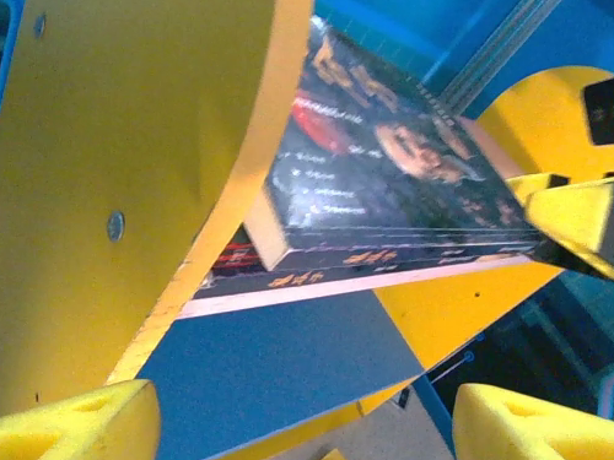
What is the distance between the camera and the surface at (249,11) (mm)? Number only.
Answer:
117
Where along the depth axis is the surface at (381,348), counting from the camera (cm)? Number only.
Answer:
63
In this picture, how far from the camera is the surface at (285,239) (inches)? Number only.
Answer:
6
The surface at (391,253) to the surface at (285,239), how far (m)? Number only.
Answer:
0.07
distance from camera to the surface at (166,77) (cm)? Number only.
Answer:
15
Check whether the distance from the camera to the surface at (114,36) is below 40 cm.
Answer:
yes
